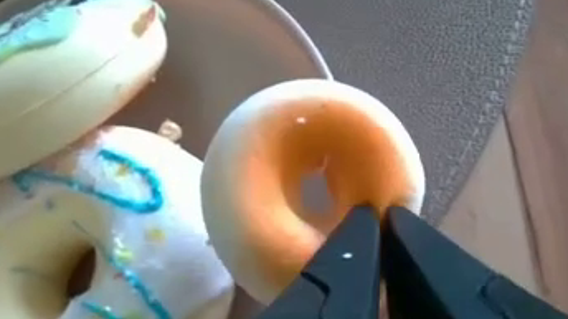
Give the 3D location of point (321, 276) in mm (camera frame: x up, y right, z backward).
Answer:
(-16, 5, -74)

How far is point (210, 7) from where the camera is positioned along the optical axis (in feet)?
0.615

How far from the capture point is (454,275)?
7.3 centimetres

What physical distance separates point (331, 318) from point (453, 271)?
0.021 meters

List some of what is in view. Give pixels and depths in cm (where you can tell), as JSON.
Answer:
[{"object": "white-green donut", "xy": [15, 85], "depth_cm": 13.2}, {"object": "small orange-iced donut", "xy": [312, 174]}]

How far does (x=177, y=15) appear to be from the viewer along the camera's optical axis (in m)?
0.192

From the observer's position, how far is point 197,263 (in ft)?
0.413

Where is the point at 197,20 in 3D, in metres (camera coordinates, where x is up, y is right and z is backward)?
(0.048, -0.030, -0.188)

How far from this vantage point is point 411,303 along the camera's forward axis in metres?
0.079

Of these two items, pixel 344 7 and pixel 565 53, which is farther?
pixel 344 7

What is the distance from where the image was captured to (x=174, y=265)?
0.409ft

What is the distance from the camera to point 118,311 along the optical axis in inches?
4.90

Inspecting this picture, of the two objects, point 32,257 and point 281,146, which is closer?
point 281,146

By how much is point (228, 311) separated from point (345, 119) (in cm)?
5.8

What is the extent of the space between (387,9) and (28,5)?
13.8cm

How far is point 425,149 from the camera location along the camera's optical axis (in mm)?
150

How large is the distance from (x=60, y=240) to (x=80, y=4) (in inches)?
2.42

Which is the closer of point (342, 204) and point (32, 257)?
point (342, 204)
